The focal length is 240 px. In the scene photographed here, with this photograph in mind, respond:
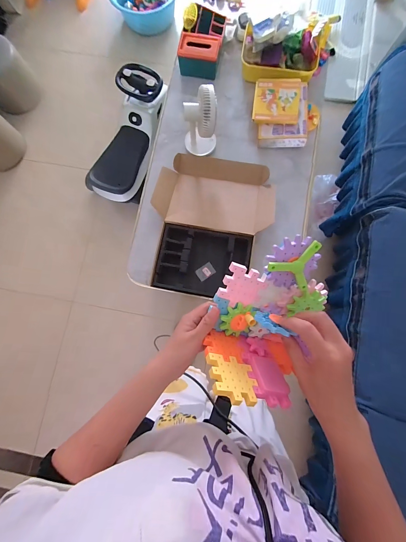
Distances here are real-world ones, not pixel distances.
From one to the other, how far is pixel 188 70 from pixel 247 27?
298 mm

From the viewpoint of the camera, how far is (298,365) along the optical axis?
0.972 feet

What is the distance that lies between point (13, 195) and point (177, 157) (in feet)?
3.75

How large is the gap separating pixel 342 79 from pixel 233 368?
1.93 meters

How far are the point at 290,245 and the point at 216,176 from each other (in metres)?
0.82

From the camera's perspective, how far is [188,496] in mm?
208

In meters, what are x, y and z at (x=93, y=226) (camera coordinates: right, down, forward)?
(-0.666, -0.273, 1.457)

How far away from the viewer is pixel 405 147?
39.27 inches

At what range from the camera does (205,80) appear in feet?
3.60

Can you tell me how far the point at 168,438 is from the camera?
0.35 m

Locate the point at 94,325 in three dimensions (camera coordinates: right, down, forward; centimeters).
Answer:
(-59.1, 29.9, 131.2)

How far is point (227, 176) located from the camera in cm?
103.5

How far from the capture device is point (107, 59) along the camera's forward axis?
5.036ft

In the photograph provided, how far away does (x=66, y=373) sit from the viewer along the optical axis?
128.5 centimetres

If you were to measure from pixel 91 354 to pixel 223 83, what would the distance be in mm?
1535

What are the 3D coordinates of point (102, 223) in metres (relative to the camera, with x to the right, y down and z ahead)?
(-0.607, -0.284, 1.449)

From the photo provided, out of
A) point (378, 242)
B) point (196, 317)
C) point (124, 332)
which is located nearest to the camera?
point (196, 317)

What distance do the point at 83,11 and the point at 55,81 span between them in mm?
844

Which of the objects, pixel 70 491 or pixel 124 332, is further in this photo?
pixel 124 332

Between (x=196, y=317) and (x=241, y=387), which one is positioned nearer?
(x=241, y=387)

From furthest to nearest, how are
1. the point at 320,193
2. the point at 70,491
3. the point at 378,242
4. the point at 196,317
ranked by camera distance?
the point at 320,193 → the point at 378,242 → the point at 196,317 → the point at 70,491

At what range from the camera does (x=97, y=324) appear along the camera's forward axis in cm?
130.8

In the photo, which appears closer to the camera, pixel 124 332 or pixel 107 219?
pixel 124 332
